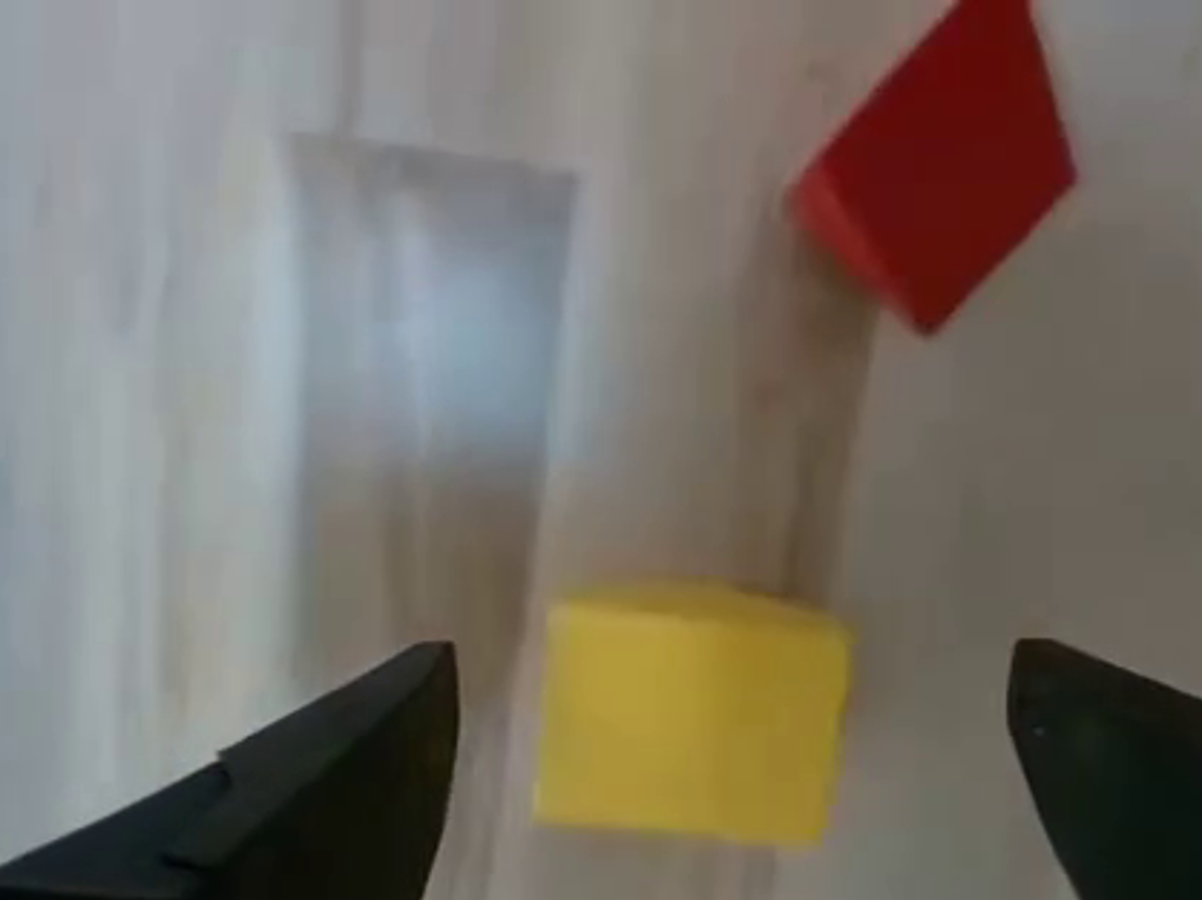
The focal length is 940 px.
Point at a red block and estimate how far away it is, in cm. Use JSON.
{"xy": [936, 182], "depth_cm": 11.3}
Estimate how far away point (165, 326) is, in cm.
12.9
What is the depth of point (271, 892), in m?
0.064
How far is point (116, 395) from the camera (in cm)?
13.1
